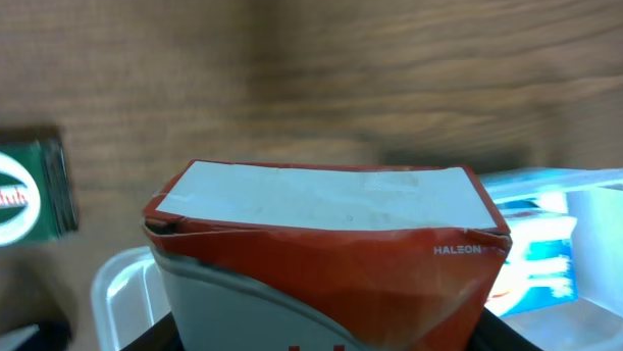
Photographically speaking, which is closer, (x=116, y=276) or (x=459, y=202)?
(x=459, y=202)

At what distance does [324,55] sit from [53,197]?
7.94 inches

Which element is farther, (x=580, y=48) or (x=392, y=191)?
(x=580, y=48)

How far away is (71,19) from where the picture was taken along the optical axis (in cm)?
21.9

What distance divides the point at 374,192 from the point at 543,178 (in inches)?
9.03

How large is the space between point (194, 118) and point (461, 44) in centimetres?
20.6

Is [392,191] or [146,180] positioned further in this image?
[146,180]

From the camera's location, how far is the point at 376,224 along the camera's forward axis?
60 millimetres

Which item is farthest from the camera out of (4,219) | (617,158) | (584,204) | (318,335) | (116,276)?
(617,158)

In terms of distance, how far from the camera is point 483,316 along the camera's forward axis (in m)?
0.067

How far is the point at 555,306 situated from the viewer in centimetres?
26.1

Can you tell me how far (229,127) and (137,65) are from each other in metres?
0.073

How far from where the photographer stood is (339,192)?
69 mm

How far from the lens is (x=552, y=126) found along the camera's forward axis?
266 mm

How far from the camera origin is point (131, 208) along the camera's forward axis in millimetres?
237

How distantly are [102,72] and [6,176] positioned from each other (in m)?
0.084

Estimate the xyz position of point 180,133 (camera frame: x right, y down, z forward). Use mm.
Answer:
(-91, -30, 235)

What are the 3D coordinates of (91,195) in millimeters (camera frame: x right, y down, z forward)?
(-153, 14, 232)

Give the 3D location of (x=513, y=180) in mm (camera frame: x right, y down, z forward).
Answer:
(162, 4, 259)

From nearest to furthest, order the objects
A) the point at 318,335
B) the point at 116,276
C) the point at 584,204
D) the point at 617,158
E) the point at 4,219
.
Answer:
the point at 318,335, the point at 116,276, the point at 4,219, the point at 584,204, the point at 617,158

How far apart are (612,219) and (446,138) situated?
0.128 meters

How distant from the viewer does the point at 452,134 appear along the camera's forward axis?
0.843 ft

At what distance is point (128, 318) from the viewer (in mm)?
158
